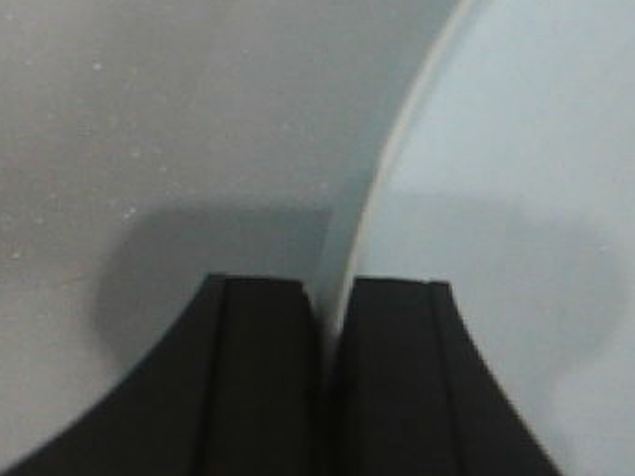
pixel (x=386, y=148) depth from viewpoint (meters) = 0.138
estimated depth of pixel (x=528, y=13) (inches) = 5.5
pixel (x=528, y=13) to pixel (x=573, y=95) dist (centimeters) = 1.7
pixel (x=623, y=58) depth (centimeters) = 15.1
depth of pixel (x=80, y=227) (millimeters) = 153
